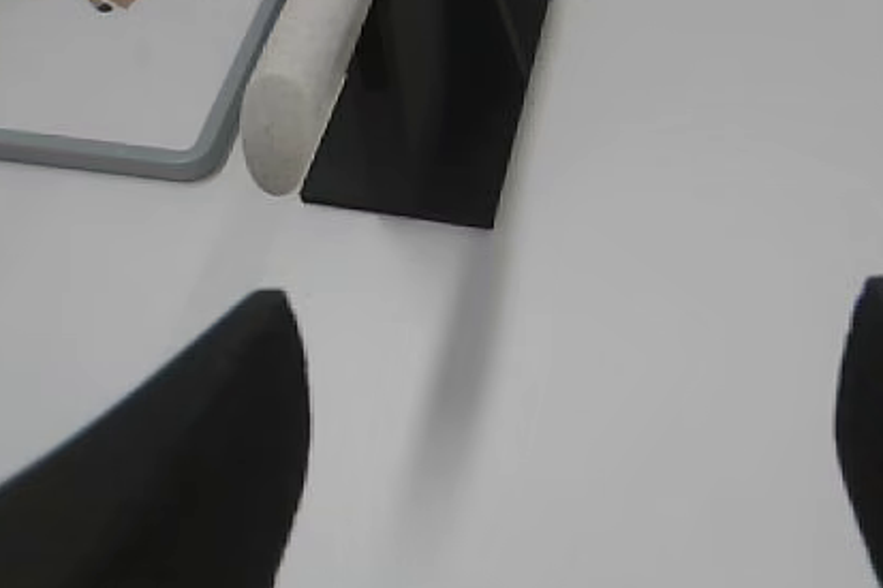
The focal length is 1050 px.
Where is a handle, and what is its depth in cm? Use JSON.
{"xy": [296, 84], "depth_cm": 26.2}
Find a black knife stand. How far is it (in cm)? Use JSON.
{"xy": [420, 137], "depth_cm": 39.4}
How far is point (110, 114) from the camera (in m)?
0.432
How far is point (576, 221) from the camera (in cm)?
41.8
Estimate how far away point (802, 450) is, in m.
0.364
